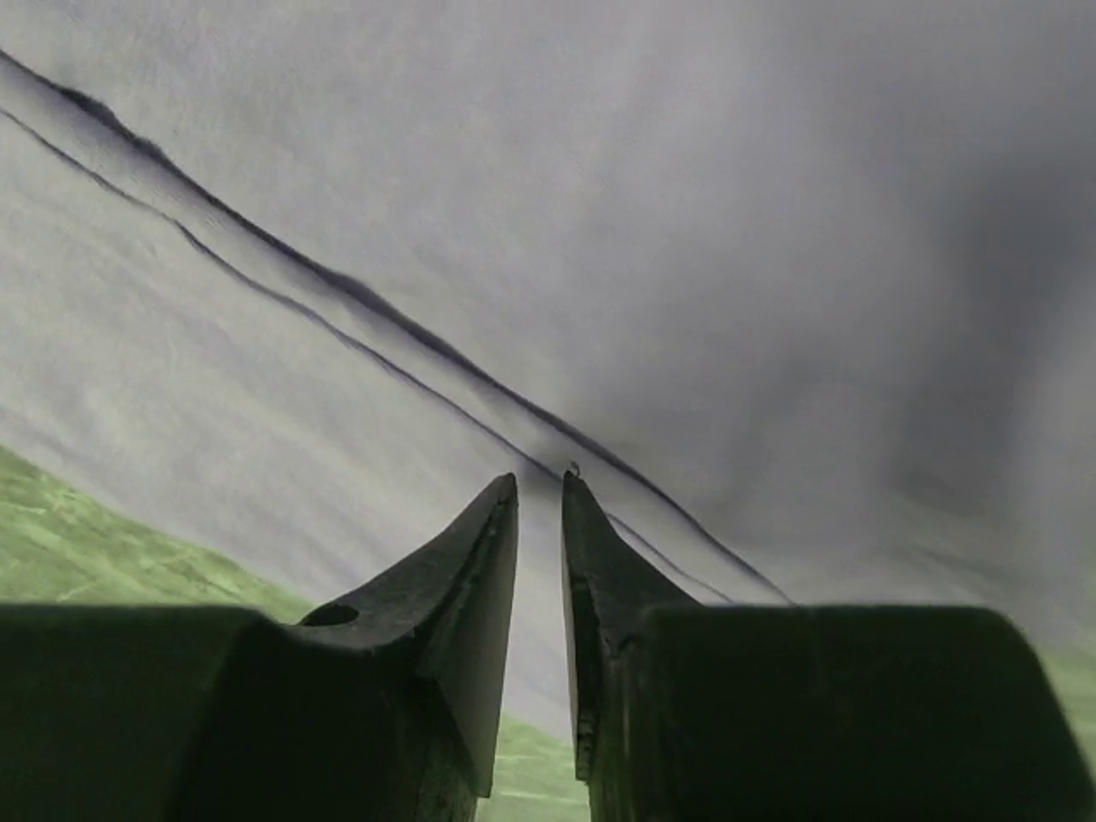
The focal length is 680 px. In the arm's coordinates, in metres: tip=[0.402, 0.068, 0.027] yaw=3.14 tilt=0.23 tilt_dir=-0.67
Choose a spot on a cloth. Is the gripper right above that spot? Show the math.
Cloth: at (744, 257)
Spot straight below the gripper: (549, 448)
Error right in the picture ≈ 0.035 m
Error up in the picture ≈ 0.054 m
Picture right, in the arm's axes = (cos(yaw), sin(yaw)) = (cos(3.14), sin(3.14)) = (-1.000, 0.002)
Picture up, in the arm's axes = (-sin(yaw), cos(yaw)) = (-0.002, -1.000)
Move = error right × picture right + error up × picture up = 0.035 × (-1.000, 0.002) + 0.054 × (-0.002, -1.000) = (-0.035, -0.054) m
New position = tip + move = (0.402, 0.068) + (-0.035, -0.054) = (0.367, 0.014) m
Length of the move = √((-0.035)² + (-0.054)²) = 0.064 m
Lined up (within 0.02 m)? 0.064 ≥ 0.02, so no
